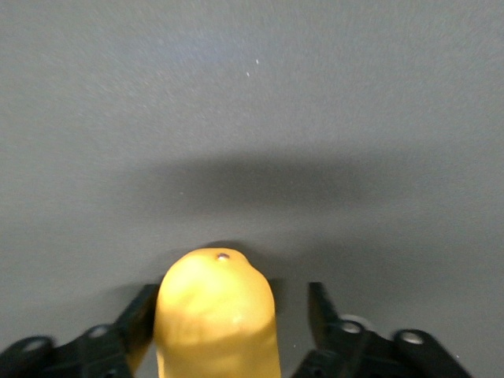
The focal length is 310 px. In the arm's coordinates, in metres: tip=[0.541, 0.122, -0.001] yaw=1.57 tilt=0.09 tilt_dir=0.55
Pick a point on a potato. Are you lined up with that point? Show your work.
Potato: pixel (217, 315)
Going straight down, the gripper lands at: (235, 307)
Error right in the picture: about -0.006 m
Error up in the picture: about 0.020 m (measured in the arm's xy plane; from this camera angle, the point appears below the landing spot)
Picture right, in the arm's axes = (cos(yaw), sin(yaw)) = (cos(1.57), sin(1.57)) = (0.001, 1.000)
Picture up, in the arm's axes = (-sin(yaw), cos(yaw)) = (-1.000, 0.001)
Move = error right * picture right + error up * picture up = -0.006 * (0.001, 1.000) + 0.020 * (-1.000, 0.001) = (-0.020, -0.006) m
Target = tip + move = (0.541, 0.122) + (-0.020, -0.006) = (0.521, 0.116) m
Distance to move = sqrt((-0.020)^2 + (-0.006)^2) = 0.021 m
Lined up (within 0.02 m)? 0.021 >= 0.02, so no
